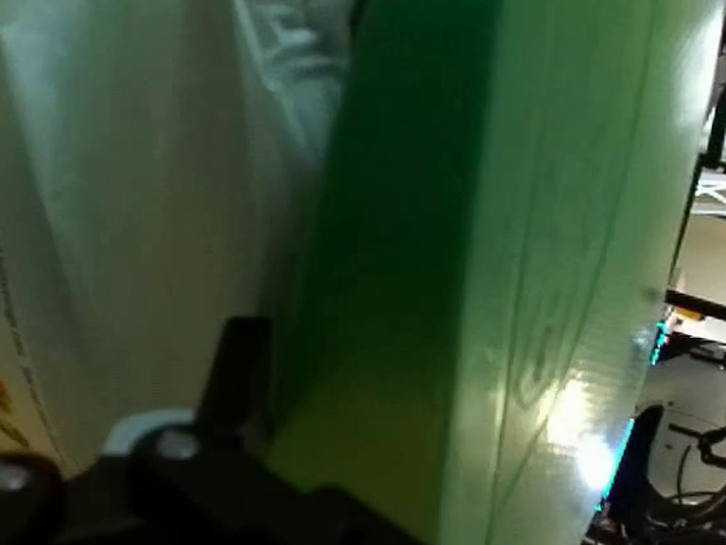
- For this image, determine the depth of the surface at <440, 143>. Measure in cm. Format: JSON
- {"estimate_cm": 14.3}
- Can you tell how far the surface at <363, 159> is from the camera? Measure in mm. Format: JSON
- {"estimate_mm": 147}
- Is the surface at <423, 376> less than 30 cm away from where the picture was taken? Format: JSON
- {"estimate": true}
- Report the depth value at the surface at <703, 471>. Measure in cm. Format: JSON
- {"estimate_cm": 122.2}
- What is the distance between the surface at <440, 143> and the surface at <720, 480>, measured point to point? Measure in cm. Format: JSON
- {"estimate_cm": 118.6}
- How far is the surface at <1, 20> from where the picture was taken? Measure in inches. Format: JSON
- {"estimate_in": 6.5}
